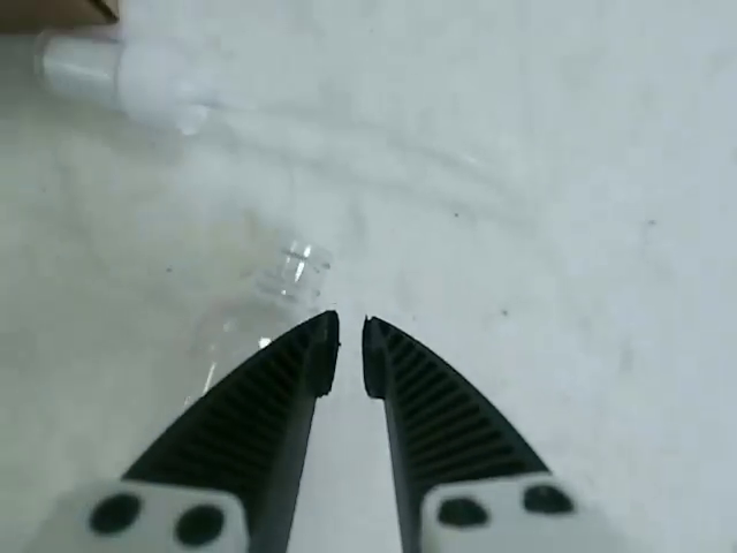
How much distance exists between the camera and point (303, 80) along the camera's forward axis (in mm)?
169

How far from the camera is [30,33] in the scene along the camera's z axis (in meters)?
0.164

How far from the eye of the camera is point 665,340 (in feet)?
0.574

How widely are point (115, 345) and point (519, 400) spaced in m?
0.133

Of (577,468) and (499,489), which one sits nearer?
(499,489)

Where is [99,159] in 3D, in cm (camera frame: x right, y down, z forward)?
(-8.9, -3.7, 16.6)

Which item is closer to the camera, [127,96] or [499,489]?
[499,489]

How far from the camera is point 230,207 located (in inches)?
6.62

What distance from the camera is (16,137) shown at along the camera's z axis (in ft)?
0.540

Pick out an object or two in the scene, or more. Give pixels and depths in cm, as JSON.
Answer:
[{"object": "capless bottle", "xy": [282, 278], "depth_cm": 16.9}]

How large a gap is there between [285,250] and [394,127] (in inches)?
2.12

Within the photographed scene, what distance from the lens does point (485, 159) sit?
172 millimetres

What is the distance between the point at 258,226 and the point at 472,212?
0.070m

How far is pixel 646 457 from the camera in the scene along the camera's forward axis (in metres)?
0.176

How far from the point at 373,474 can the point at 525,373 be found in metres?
0.060

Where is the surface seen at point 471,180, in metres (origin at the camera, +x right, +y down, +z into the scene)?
(0.030, -0.032, 0.172)

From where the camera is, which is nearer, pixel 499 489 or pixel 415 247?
pixel 499 489

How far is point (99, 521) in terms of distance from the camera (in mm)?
70
